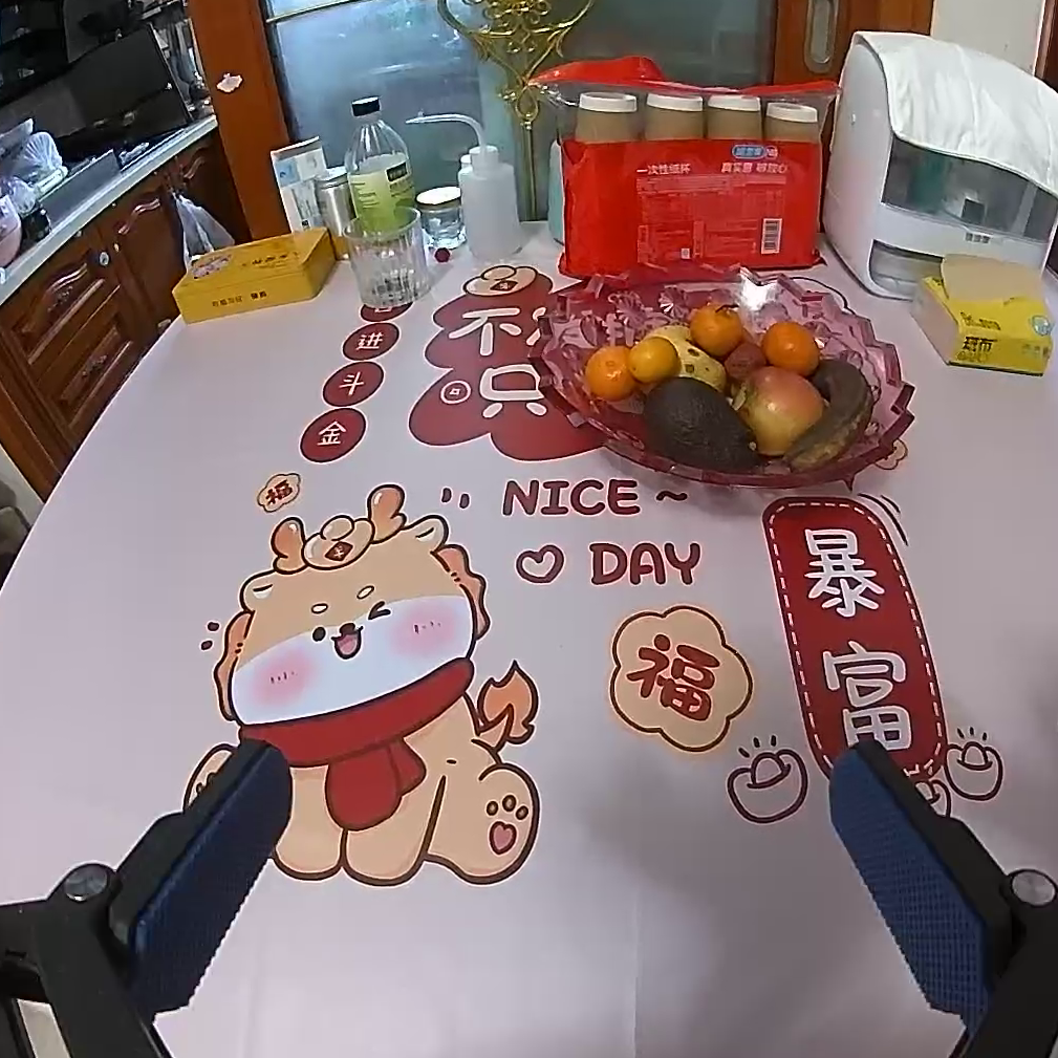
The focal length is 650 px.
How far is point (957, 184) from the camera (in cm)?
47.6
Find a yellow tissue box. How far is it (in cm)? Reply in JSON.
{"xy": [988, 316], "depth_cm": 49.4}
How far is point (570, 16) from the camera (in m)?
0.534
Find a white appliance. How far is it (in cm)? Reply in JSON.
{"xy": [946, 190], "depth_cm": 48.5}
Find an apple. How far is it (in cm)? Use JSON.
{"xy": [783, 405], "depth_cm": 40.4}
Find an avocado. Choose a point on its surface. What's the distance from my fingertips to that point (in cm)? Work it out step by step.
Where the fingertips would meet: at (551, 732), depth: about 13.1 cm
Avocado: at (699, 426), depth: about 39.7 cm
Ahead = object depth - fingertip depth = 39.7 - 13.1 = 26.6 cm
Right of the fingertips: about 9.4 cm
Down from the fingertips: about -12.3 cm
Total distance = sqrt(ahead^2 + right^2 + down^2) = sqrt(26.6^2 + 9.4^2 + (-12.3)^2) = 30.8 cm
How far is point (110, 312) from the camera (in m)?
1.308
